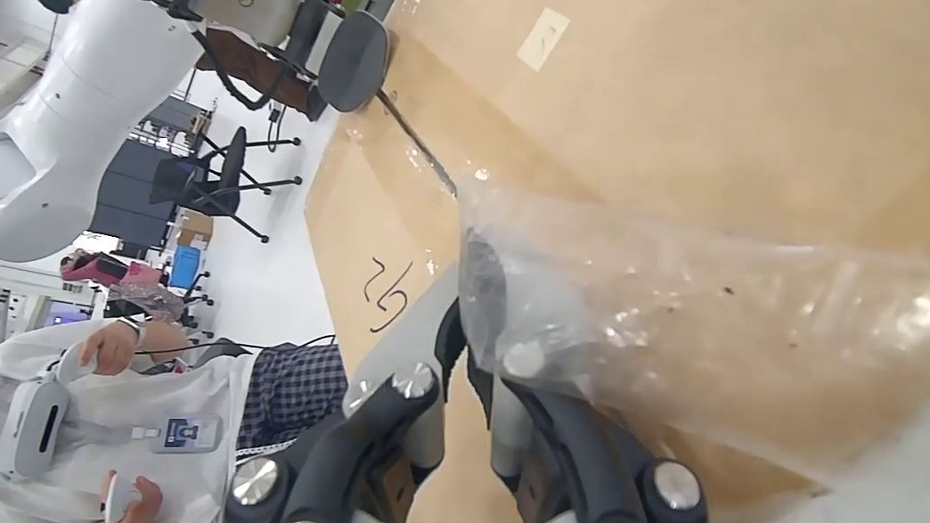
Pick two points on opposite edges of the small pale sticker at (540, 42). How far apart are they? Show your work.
True size ~ 2.1 cm
Edge pixels: (527, 64), (558, 13)
Apparent size = sqrt((558 - 527)**2 + (64 - 13)**2) = 60 px
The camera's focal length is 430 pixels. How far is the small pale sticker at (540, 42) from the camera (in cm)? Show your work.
Distance = focal length * true size / apparent size = 430 * 2.1 / 60 = 15.1 cm
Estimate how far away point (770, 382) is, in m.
0.09
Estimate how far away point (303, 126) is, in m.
2.76
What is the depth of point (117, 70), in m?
0.32
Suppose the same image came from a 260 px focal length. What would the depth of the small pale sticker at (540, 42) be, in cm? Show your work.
Distance = focal length * true size / apparent size = 260 * 2.1 / 60 = 9.1 cm
